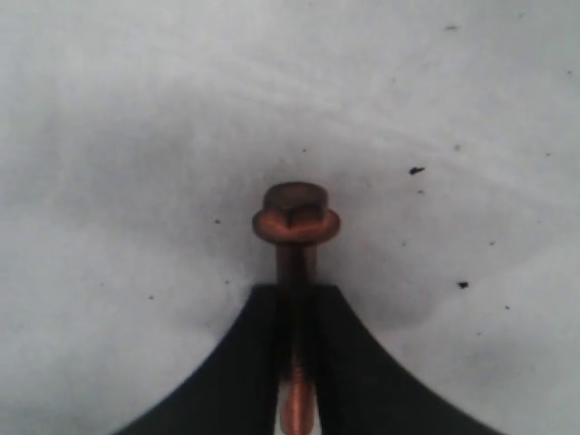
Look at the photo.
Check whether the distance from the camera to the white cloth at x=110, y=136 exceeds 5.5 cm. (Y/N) Y.
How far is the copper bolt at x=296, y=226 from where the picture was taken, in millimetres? 96 mm.
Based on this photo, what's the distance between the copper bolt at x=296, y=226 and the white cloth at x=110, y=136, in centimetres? 4.7 cm.
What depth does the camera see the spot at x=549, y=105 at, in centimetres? 12.1 cm.
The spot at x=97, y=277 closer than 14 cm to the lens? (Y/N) Y.
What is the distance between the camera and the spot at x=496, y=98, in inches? 4.6 in.
